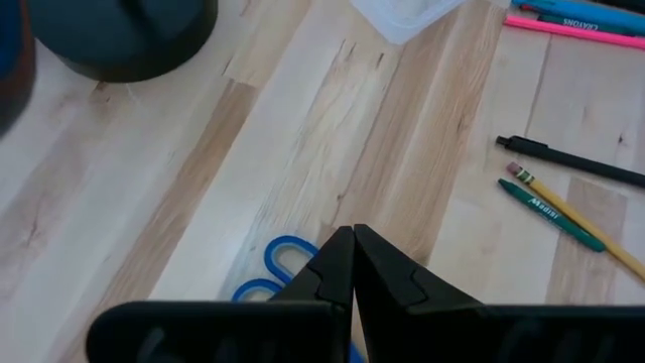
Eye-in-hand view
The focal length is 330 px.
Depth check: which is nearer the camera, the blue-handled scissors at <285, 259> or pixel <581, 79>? the blue-handled scissors at <285, 259>
